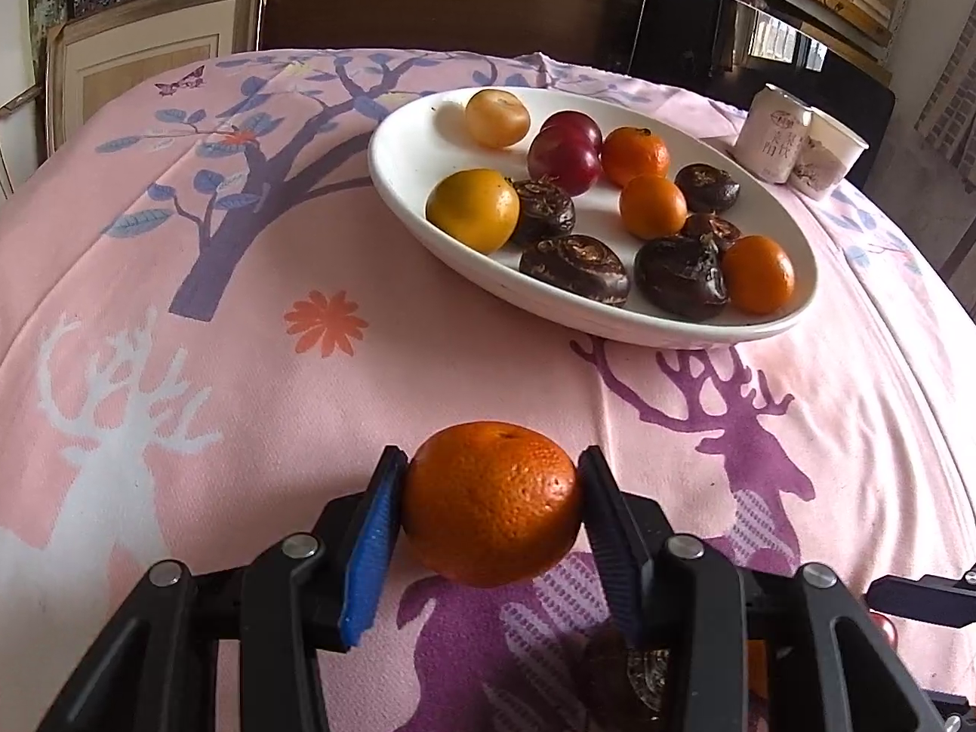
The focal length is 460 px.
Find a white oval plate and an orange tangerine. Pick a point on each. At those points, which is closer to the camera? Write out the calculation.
White oval plate: pixel (415, 150), depth ≈ 24.7 cm
Orange tangerine: pixel (492, 501), depth ≈ 9.7 cm
Compare the depths: 9.7 < 24.7
Closer: orange tangerine
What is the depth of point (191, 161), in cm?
24.3
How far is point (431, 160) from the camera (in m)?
0.253
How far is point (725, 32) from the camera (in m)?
0.828
